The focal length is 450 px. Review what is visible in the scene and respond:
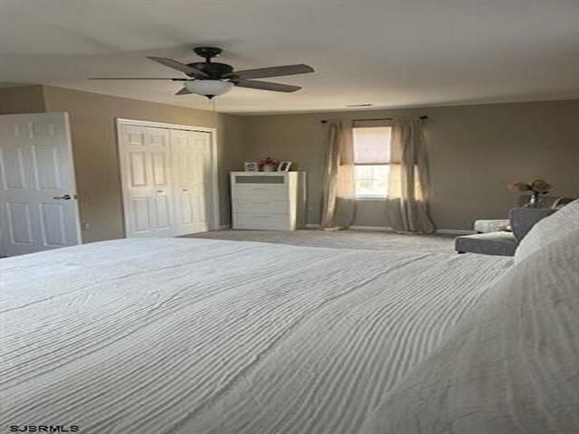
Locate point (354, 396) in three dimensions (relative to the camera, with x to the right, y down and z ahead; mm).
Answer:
(119, 331, 822)

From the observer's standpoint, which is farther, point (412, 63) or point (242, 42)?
point (412, 63)

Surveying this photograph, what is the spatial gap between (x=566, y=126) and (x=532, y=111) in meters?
0.53

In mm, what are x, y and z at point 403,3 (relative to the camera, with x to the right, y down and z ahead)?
(671, -1265, 2637)

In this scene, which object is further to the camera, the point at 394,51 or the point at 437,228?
the point at 437,228

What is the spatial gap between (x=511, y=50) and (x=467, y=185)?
3.86 meters

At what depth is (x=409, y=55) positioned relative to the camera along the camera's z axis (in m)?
3.89

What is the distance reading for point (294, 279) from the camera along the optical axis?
67.1 inches

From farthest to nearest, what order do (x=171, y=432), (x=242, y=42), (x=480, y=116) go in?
1. (x=480, y=116)
2. (x=242, y=42)
3. (x=171, y=432)

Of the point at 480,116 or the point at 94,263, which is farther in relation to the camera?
the point at 480,116

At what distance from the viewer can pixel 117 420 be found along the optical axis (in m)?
0.76

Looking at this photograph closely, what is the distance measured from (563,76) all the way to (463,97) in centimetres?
156

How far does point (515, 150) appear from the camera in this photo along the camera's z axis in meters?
7.04

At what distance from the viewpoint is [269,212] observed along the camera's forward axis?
8.02 m

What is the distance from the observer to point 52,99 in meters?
5.19

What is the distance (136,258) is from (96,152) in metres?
4.12

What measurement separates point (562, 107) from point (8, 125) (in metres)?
7.59

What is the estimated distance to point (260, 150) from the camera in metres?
8.62

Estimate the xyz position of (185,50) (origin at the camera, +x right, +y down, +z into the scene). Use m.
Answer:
(-0.84, -1.36, 3.62)

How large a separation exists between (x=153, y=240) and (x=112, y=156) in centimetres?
371

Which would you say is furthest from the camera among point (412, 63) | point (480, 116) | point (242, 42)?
point (480, 116)

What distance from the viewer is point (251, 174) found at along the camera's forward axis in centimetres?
803

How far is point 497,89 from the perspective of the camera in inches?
223
